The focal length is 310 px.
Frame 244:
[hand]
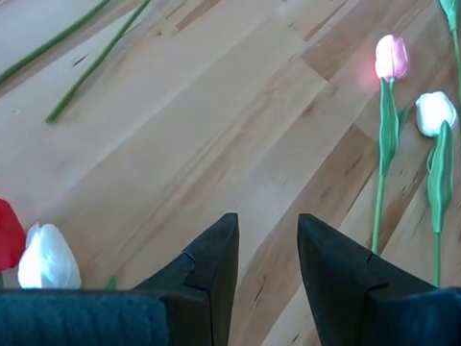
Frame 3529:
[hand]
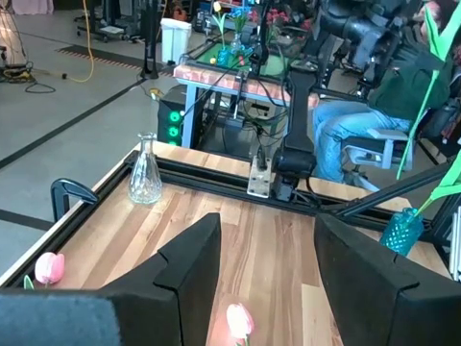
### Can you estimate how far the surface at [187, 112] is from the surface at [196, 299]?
180.4 cm

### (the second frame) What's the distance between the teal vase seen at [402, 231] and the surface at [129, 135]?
258.1 cm

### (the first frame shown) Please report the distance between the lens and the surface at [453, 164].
30.3 cm

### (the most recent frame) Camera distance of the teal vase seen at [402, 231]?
54.3 cm

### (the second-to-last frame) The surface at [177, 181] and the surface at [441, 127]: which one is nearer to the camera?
the surface at [177, 181]

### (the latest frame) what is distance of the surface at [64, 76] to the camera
375.7 cm

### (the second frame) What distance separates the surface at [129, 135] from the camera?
278.5 cm

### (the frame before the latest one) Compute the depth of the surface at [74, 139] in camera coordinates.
23.6 cm

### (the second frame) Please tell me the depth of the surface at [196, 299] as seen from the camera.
7.0 cm

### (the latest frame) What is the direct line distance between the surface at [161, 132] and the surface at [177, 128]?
17.7 cm

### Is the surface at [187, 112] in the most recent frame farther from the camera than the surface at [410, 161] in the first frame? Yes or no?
yes

